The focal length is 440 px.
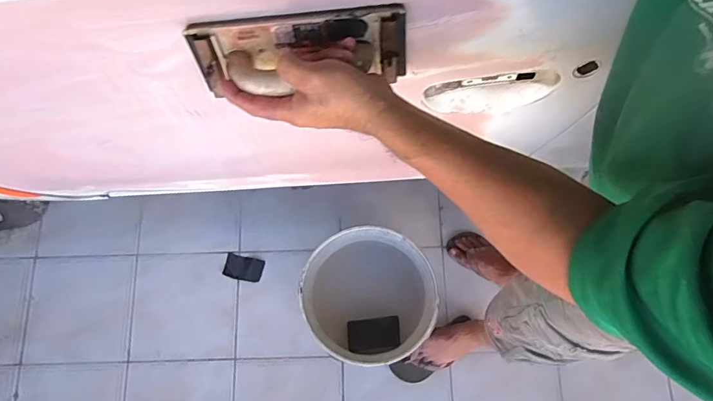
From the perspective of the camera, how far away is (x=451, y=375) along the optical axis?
50.30 inches

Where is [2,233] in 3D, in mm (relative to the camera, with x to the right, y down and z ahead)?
(-1103, 103, 1397)

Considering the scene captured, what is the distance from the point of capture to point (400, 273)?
111.4cm

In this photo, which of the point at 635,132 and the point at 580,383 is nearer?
the point at 635,132

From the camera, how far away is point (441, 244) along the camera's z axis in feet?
4.42

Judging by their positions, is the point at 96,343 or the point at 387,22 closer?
the point at 387,22

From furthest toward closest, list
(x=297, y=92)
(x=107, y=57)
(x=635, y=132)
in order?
1. (x=107, y=57)
2. (x=297, y=92)
3. (x=635, y=132)

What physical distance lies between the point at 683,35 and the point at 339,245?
2.927 ft

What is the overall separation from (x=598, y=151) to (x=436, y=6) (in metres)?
0.22

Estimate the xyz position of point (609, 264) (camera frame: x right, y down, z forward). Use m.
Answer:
(0.159, 0.040, 0.277)

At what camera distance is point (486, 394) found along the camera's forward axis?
1255mm

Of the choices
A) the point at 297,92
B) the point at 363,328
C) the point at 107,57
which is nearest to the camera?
the point at 297,92

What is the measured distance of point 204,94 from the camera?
560 mm

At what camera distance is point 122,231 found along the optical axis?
1.34 meters

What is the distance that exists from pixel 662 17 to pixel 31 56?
0.60 metres

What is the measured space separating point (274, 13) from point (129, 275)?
112.6cm

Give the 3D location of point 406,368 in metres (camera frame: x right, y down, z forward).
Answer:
(0.141, 0.470, 1.235)

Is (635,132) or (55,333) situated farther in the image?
(55,333)

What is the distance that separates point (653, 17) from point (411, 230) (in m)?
1.08

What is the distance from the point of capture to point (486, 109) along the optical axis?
62.7 centimetres

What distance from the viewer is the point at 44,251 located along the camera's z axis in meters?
1.35

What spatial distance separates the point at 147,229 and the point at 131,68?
3.093 ft

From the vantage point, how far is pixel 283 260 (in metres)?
1.34
